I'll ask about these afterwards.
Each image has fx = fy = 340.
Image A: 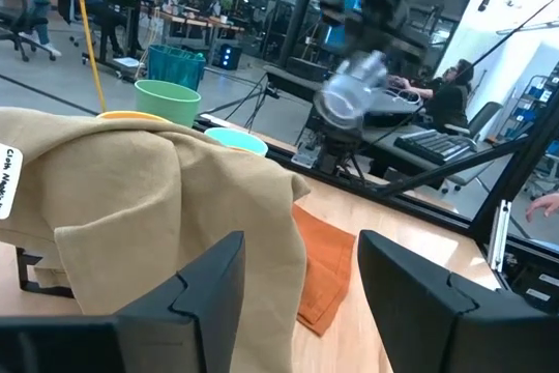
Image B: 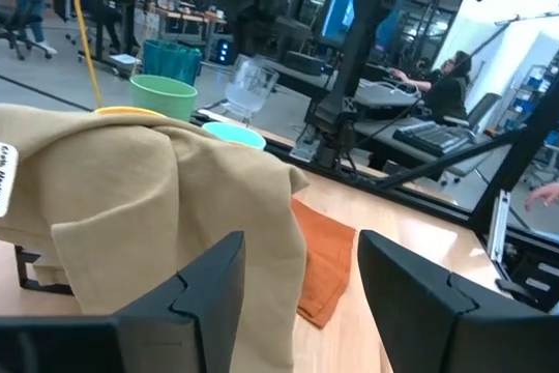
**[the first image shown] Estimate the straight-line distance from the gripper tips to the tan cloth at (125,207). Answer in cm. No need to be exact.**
Roughly 16 cm

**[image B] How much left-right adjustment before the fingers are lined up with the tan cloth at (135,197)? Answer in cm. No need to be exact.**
Left by 10 cm

